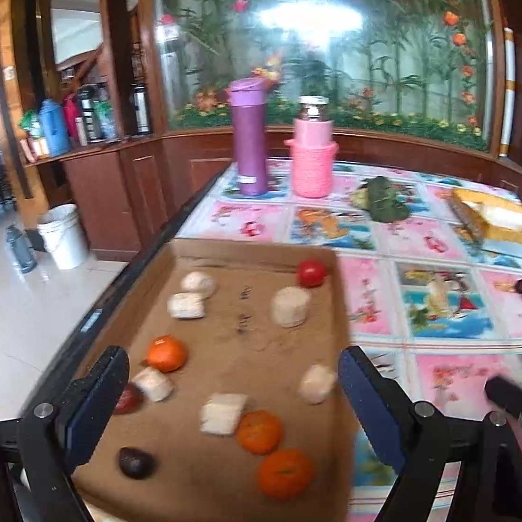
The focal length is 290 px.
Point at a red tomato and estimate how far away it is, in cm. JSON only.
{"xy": [312, 272], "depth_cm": 31.0}
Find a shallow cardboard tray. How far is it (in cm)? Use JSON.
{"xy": [189, 252], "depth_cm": 36.3}
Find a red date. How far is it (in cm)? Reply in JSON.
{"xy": [130, 398], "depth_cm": 20.0}
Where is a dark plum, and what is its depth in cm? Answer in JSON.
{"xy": [137, 462], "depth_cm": 15.8}
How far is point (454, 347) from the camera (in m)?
0.23
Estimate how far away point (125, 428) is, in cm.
19.7
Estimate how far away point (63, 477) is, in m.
0.04
